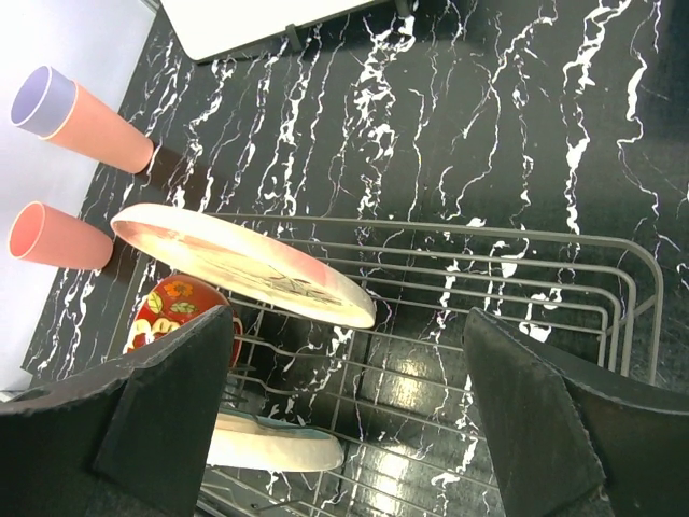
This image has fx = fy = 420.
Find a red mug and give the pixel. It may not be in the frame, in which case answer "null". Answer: column 178, row 307
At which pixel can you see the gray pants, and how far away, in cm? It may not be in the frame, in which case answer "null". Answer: null
